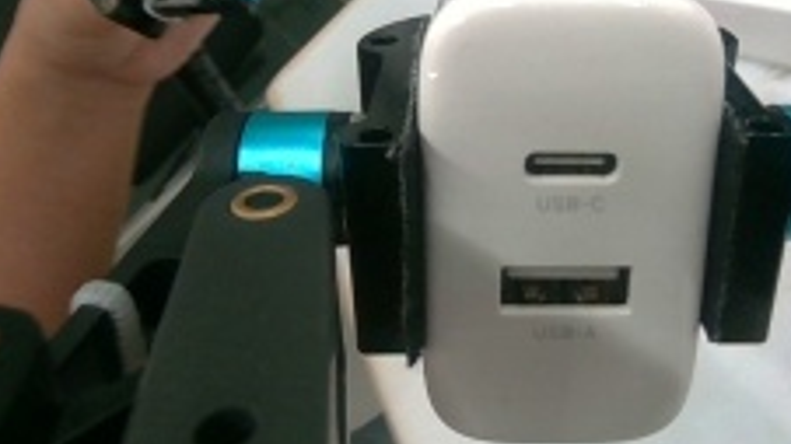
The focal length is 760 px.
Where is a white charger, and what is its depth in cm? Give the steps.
Pixel: (575, 57)
Opposite edges: (425, 194), (708, 194)
Size in pixels = 708 - 425 = 283 px
True size ~ 3.3 cm
Distance = focal length * true size / size in pixels = 760 * 3.3 / 283 = 8.9 cm
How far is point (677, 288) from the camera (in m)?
0.09
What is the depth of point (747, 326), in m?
0.09
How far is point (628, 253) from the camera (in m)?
0.09
